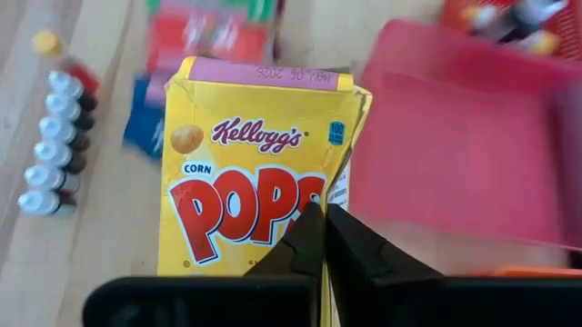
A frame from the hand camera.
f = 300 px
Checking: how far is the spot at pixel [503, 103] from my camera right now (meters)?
0.347m.
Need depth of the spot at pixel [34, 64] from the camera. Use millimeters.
270mm.
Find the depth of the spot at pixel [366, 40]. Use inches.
13.2in.
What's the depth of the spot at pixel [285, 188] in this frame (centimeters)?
10.6cm.
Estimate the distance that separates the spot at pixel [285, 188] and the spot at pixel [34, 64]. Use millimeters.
304mm.
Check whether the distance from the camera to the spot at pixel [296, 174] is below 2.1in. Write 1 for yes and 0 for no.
0
